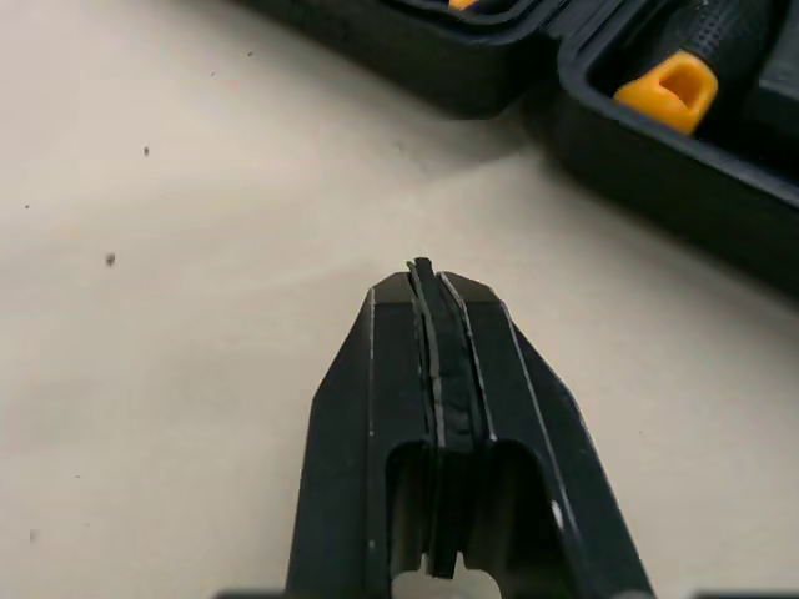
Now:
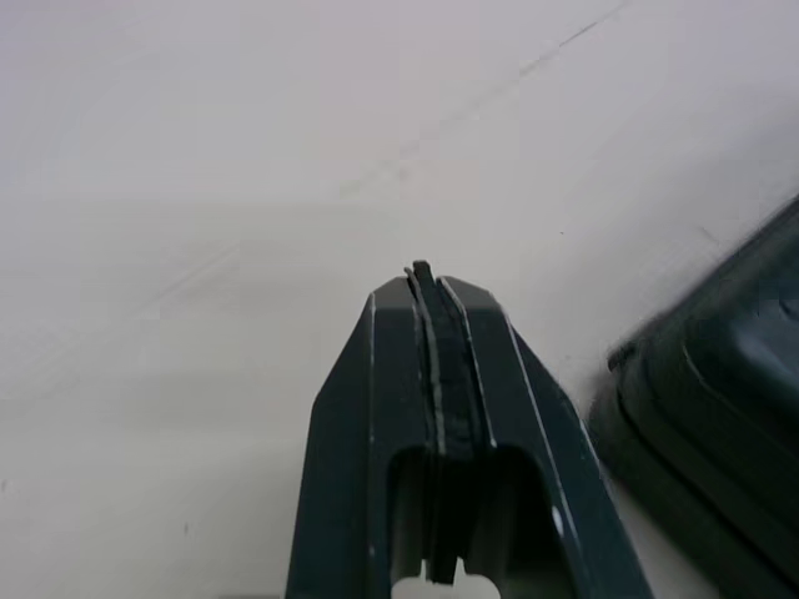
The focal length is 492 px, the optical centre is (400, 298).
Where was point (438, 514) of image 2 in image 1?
on the gripper
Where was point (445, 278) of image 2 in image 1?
on the gripper
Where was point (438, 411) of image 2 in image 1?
on the gripper
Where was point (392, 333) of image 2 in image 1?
on the gripper
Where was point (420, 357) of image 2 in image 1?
on the gripper
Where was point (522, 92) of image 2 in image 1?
out of view
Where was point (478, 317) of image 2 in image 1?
on the gripper
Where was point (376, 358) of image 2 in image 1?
on the gripper
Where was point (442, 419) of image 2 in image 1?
on the gripper
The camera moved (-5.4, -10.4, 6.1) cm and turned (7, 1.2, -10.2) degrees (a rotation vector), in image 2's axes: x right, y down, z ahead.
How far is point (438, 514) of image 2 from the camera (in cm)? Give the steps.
Match in image 1: it moves with the camera, so can't triangulate
Depth ≈ 6.0 cm
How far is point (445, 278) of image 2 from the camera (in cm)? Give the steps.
Match in image 1: it moves with the camera, so can't triangulate
Depth ≈ 8.5 cm
